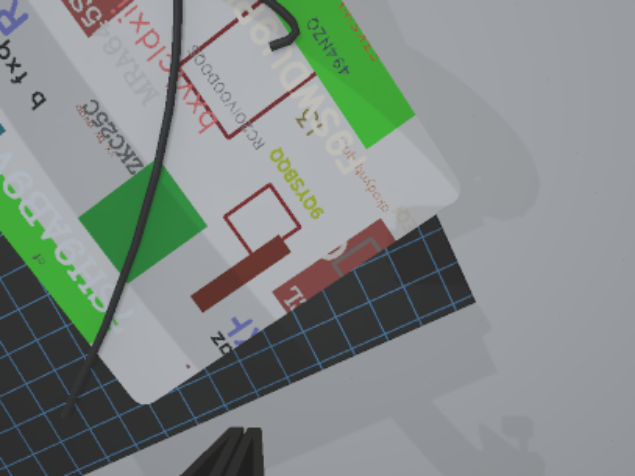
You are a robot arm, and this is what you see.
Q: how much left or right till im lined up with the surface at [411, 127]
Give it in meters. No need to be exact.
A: 0.07 m to the right
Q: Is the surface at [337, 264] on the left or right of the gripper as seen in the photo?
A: Right
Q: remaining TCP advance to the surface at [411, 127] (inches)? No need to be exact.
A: 10 in
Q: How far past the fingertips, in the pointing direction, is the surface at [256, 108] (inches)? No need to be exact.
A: 10 in
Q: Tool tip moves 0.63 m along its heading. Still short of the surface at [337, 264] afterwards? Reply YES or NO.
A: NO
